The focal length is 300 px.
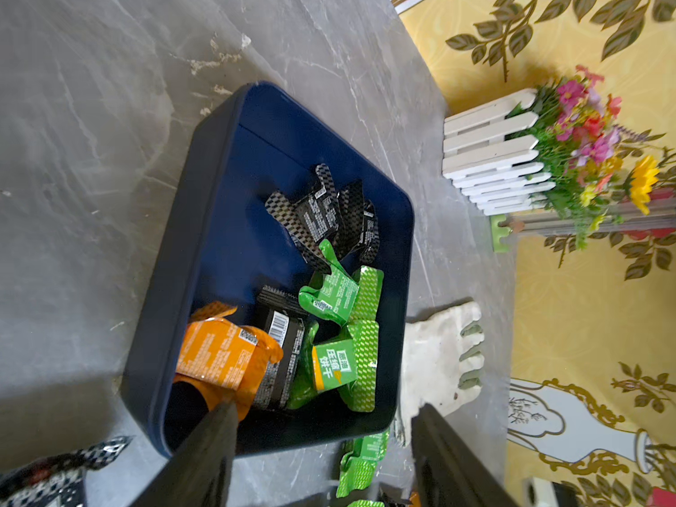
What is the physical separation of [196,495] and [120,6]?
227 millimetres

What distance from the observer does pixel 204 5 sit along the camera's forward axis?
7.84 inches

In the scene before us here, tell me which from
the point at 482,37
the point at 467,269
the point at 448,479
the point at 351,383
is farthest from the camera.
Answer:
the point at 467,269

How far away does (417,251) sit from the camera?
40.2cm

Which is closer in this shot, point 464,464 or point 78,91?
point 464,464

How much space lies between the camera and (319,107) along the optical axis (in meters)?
0.281

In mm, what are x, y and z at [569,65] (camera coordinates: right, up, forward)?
(328, 252, 448)

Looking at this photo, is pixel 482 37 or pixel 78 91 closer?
pixel 78 91

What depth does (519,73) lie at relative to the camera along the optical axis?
47.3cm

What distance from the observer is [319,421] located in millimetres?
215

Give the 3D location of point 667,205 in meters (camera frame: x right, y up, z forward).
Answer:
(0.647, 0.088, 0.636)

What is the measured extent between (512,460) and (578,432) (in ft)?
0.458

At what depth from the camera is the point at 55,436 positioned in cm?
13.6

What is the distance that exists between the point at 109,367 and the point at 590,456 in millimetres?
815

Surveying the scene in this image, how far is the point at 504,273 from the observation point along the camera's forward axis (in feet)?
2.208

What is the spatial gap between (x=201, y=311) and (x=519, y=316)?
79.1 cm

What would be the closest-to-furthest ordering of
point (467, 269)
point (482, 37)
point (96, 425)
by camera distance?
point (96, 425) → point (482, 37) → point (467, 269)

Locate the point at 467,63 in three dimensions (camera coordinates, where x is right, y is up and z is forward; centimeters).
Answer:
(19.7, 27.3, 47.3)

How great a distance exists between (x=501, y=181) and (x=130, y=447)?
0.526 m

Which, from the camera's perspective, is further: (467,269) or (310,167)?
(467,269)

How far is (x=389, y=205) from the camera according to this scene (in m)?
0.285

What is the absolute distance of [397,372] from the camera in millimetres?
254

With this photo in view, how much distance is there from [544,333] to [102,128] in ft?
2.799
